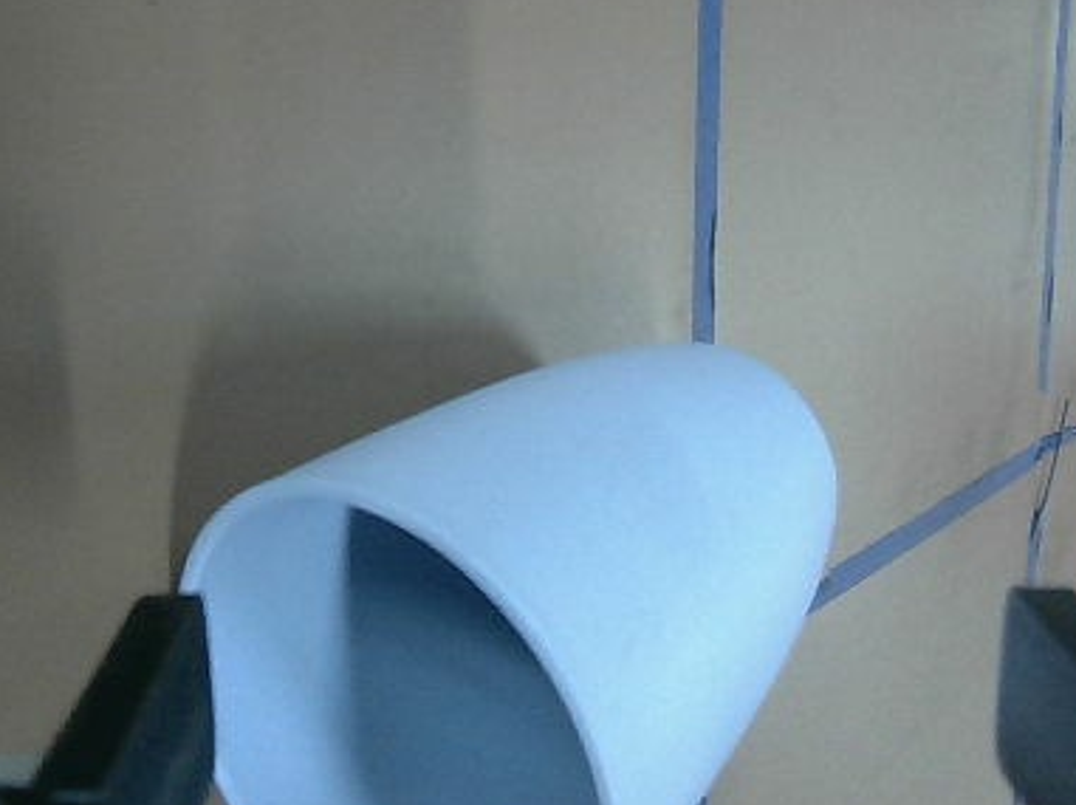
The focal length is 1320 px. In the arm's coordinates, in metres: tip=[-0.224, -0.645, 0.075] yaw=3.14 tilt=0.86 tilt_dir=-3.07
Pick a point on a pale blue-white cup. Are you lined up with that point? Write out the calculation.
Pale blue-white cup: at (526, 546)
Going straight down, the gripper lands at: (536, 594)
Gap right in the image ≈ 0.004 m
Gap up in the image ≈ 0.004 m
Image right, in the arm's axes = (cos(yaw), sin(yaw)) = (cos(3.14), sin(3.14)) = (-1.000, 0.002)
Image up, in the arm's axes = (-sin(yaw), cos(yaw)) = (-0.002, -1.000)
Move = gap right · image right + gap up · image up = 0.004 · (-1.000, 0.002) + 0.004 · (-0.002, -1.000) = (-0.004, -0.004) m
Target = tip + move = (-0.224, -0.645) + (-0.004, -0.004) = (-0.228, -0.649) m
Length of the move = √((-0.004)² + (-0.004)²) = 0.006 m
Lined up (within 0.02 m)? 0.006 < 0.02, so yes
